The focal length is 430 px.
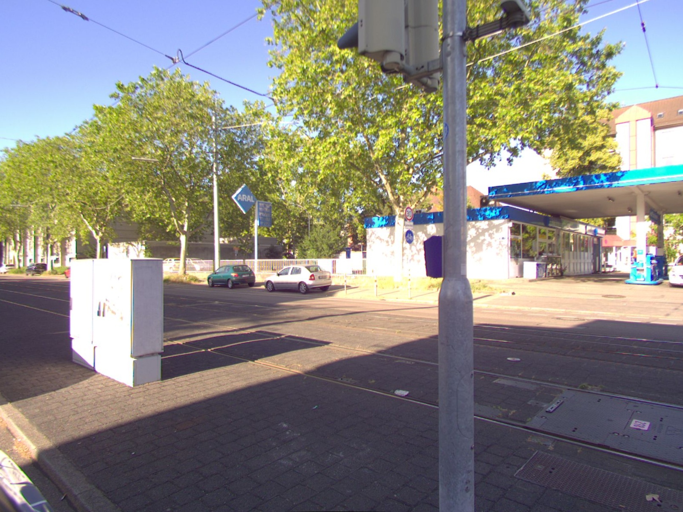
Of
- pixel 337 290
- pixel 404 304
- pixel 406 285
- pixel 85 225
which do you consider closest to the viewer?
pixel 404 304

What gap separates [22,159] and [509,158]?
177 feet

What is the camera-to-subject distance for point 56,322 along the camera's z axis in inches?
395

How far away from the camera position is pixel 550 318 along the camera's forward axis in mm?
10983

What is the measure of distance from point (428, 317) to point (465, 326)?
1595 millimetres

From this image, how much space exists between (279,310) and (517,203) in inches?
736

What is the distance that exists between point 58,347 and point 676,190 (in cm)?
2575

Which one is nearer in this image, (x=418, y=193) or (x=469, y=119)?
(x=469, y=119)

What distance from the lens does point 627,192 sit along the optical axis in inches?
851

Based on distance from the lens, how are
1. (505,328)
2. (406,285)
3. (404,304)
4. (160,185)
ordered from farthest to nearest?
(160,185), (406,285), (404,304), (505,328)

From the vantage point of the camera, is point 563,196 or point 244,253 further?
point 244,253

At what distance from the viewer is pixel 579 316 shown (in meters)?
11.6

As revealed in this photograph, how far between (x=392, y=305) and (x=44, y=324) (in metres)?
10.1

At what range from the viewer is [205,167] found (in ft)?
124

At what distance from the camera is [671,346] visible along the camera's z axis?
21.7ft

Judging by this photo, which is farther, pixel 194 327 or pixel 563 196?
pixel 563 196

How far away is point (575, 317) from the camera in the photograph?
36.7 ft

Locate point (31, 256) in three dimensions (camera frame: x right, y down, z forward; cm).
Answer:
(-5659, 6, 7777)

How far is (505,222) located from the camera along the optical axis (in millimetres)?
22816

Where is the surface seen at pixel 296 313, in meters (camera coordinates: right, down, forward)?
(-1.20, 1.50, 11.43)

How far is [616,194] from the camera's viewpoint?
73.1 ft

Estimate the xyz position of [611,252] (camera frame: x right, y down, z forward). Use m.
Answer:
(31.56, -0.42, 49.68)

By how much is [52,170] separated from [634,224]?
2425 inches
